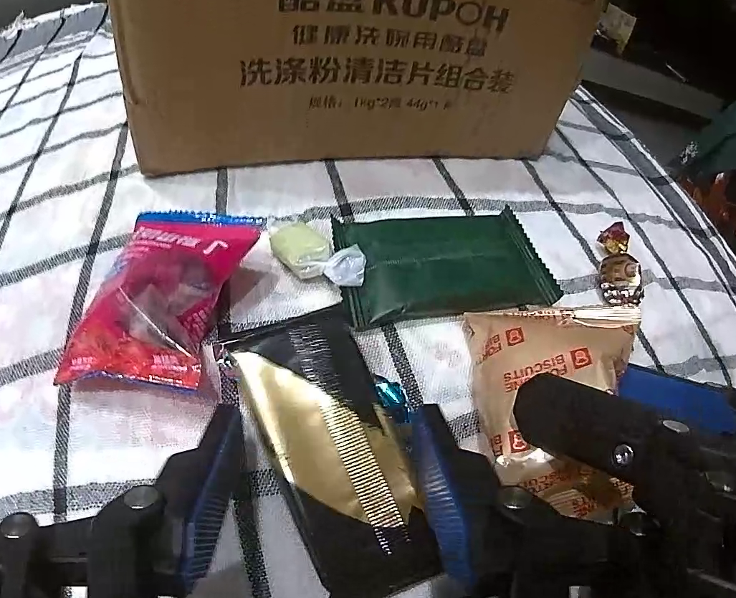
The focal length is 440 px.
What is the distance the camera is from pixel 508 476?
11.3 cm

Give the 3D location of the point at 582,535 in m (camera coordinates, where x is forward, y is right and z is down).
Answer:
(0.067, 0.041, 0.043)

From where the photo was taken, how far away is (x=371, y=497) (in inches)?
4.17

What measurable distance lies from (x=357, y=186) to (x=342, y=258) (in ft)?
0.20

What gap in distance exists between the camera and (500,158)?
247 mm

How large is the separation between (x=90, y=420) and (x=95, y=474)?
0.02m

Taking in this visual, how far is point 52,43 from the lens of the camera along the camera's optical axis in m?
0.32

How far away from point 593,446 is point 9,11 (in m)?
0.78

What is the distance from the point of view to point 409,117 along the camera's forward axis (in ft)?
0.68

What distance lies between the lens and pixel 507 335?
0.14 m

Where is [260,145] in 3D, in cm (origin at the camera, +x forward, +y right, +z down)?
(19.7, -5.0, -7.3)

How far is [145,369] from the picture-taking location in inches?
4.50

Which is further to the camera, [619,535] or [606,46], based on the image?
[606,46]

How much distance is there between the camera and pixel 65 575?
56 millimetres

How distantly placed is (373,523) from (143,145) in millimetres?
181

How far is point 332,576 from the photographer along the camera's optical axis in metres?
0.10

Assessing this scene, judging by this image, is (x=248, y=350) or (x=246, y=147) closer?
(x=248, y=350)

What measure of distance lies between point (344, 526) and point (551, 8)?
0.742 ft

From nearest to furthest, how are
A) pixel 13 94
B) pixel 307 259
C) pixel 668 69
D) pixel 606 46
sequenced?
1. pixel 307 259
2. pixel 13 94
3. pixel 606 46
4. pixel 668 69

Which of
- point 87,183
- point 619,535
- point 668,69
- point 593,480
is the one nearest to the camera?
point 619,535

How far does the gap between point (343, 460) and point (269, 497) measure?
2.9cm

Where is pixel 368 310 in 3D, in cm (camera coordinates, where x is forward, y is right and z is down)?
(15.9, 0.0, 0.4)

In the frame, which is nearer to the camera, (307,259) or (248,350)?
(248,350)
